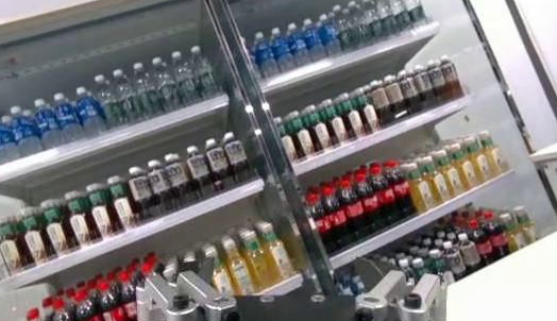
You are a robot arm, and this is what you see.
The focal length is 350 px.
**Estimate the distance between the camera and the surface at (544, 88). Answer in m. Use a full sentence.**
The distance from the camera to the surface at (544, 88) is 2.33 meters.

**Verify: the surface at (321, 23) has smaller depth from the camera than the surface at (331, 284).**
no

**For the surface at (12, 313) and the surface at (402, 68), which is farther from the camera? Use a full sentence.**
As for the surface at (12, 313) and the surface at (402, 68), the farther away is the surface at (402, 68).

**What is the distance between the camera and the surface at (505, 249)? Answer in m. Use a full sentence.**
The camera sees the surface at (505, 249) at a depth of 1.39 meters.

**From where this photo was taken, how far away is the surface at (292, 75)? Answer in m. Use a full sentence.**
Looking through the camera, the surface at (292, 75) is about 1.36 meters away.

